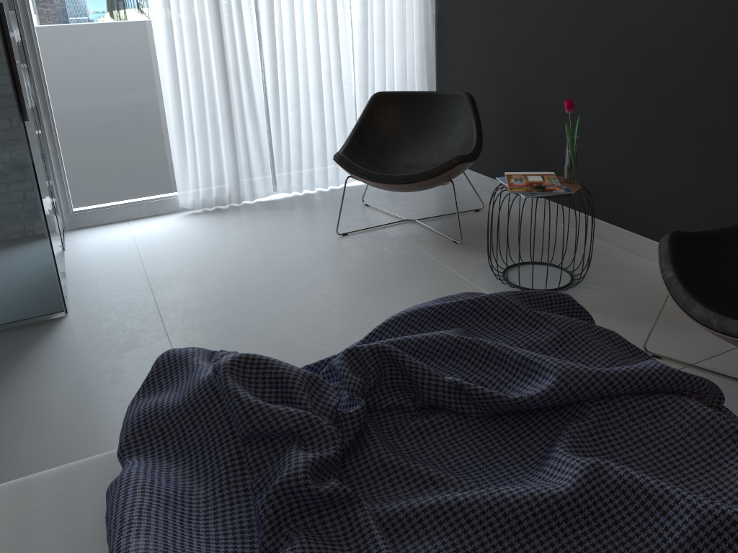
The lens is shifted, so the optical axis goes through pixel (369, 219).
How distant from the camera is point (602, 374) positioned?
104cm

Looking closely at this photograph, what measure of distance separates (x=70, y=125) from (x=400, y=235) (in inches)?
78.8

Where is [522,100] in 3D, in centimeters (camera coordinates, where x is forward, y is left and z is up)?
(364, -88, 68)

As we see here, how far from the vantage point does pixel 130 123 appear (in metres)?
3.80

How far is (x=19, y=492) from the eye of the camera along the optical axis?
112cm

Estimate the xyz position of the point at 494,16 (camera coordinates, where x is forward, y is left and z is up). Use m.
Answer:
(3.74, -0.73, 1.20)

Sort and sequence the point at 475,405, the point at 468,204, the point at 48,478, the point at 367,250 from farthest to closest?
1. the point at 468,204
2. the point at 367,250
3. the point at 48,478
4. the point at 475,405

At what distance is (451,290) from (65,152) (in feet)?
7.93

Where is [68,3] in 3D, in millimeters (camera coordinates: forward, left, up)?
(3488, 1645, 1187)

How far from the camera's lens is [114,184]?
12.7ft

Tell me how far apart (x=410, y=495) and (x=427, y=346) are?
0.30 metres

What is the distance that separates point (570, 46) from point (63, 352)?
2.70 m

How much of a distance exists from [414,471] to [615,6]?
2.59 meters

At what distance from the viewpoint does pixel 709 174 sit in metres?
2.63

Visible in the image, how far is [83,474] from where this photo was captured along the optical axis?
45.5 inches

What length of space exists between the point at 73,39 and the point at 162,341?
6.61 feet

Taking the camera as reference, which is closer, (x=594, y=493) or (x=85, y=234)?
(x=594, y=493)

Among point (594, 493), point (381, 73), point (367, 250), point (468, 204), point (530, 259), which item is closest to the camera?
point (594, 493)

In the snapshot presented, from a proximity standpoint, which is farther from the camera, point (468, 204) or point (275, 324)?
point (468, 204)

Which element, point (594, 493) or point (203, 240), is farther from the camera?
point (203, 240)

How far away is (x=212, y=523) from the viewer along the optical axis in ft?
2.94

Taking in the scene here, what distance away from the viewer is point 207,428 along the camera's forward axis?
103 centimetres

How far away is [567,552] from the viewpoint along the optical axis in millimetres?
841
